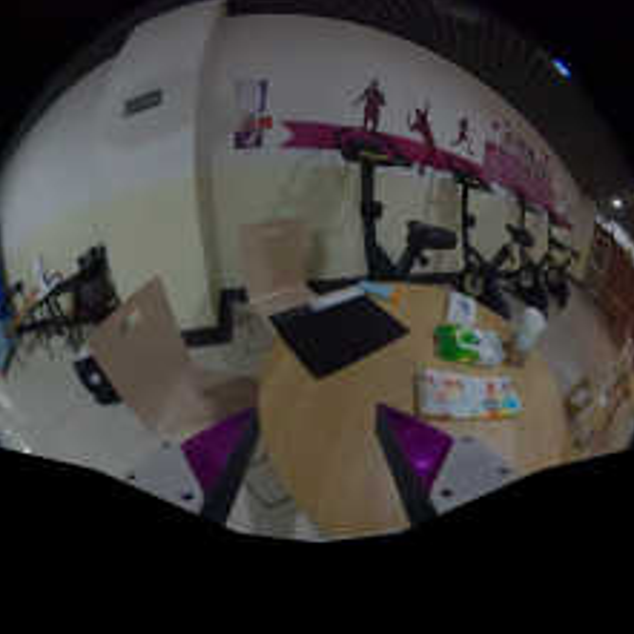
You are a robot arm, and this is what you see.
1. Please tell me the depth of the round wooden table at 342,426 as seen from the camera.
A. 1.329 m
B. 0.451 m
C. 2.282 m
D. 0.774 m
B.
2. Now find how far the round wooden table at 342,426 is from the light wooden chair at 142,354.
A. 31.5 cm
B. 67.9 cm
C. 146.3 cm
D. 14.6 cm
B.
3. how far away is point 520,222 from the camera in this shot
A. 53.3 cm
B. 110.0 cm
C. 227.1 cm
C.
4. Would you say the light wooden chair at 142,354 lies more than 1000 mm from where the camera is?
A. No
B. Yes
A.
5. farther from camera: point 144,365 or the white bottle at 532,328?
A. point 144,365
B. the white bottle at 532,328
A.
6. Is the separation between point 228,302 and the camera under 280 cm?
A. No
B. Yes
B.
